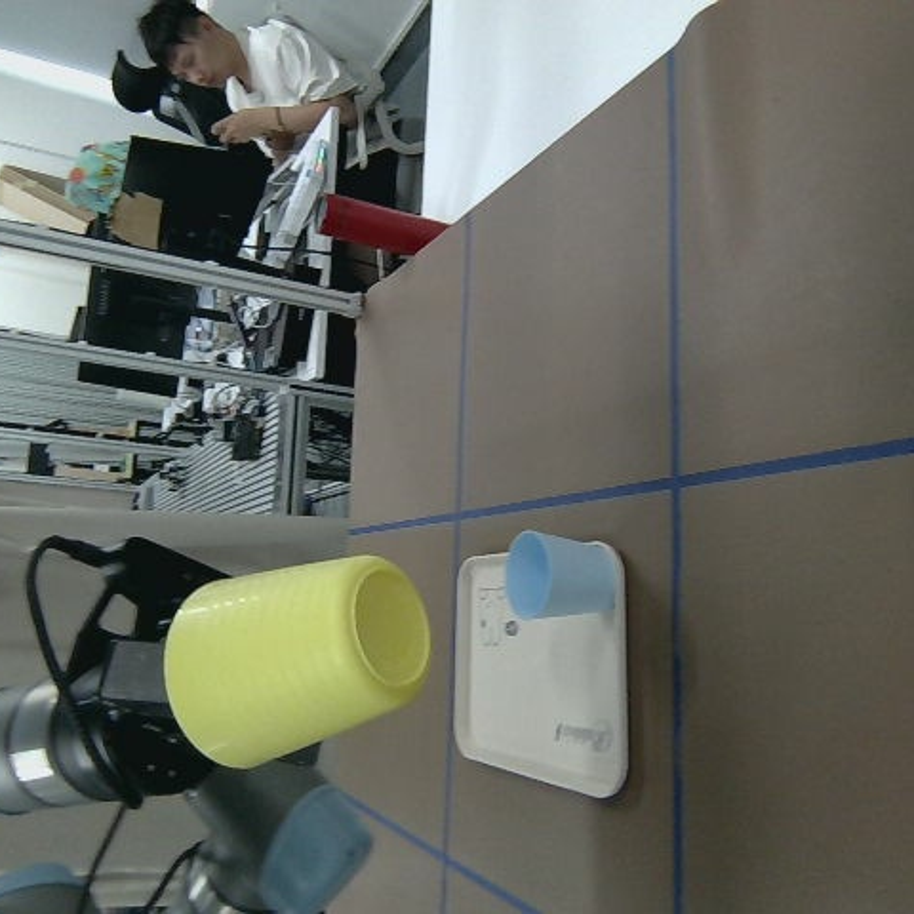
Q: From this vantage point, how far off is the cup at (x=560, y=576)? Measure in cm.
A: Roughly 73.2cm.
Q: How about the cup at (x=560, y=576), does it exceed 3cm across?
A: Yes.
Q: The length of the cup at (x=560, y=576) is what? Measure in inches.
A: Roughly 3.9in.
